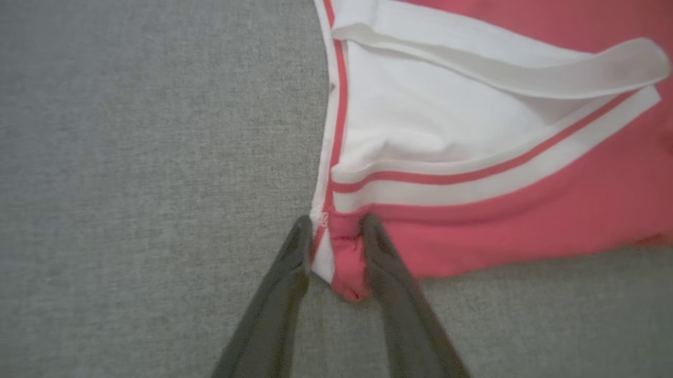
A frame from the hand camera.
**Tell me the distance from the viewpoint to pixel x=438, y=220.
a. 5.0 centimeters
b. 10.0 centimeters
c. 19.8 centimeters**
b.

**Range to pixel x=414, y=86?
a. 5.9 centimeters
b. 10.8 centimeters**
b.

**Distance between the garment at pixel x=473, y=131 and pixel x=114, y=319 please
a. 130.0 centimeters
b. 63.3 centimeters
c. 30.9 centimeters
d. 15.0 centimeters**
d.

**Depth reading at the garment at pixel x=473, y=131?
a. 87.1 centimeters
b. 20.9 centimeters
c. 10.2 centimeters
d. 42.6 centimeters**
c.

